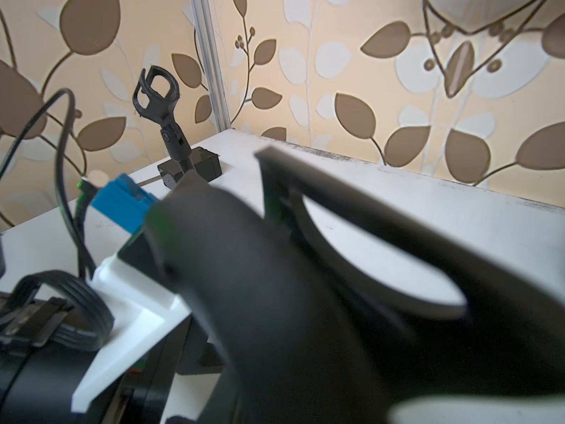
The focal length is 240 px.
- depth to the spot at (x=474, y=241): 13 inches
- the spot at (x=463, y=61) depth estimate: 15 inches
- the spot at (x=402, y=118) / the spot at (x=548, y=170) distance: 9 inches
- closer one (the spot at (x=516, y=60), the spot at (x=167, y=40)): the spot at (x=516, y=60)
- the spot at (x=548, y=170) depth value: 15 inches
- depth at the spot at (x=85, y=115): 20 inches
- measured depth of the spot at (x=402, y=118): 18 inches
